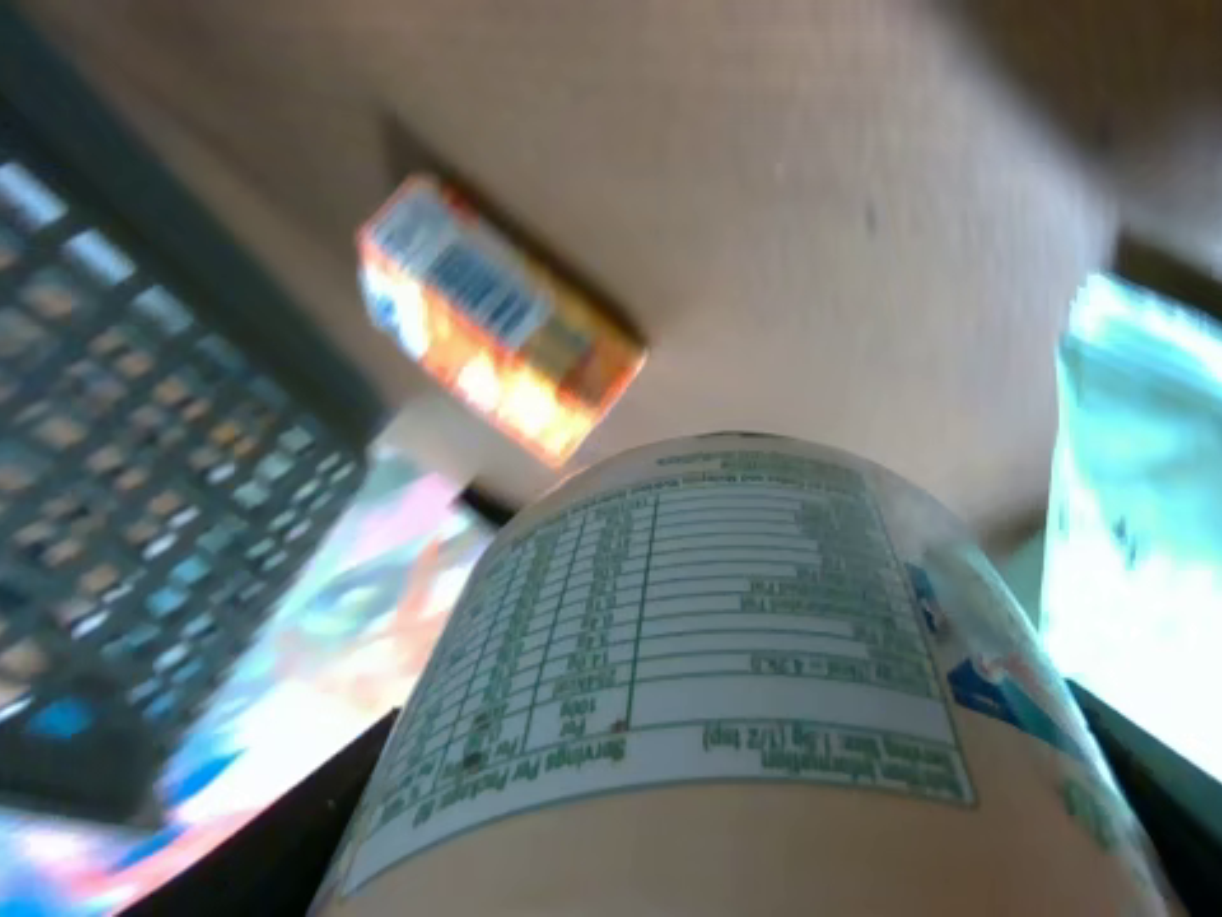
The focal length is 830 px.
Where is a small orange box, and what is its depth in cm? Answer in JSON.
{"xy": [505, 332], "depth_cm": 20.3}
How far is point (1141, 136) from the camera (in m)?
0.09
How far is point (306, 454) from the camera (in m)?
0.49
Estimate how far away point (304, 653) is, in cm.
102.7
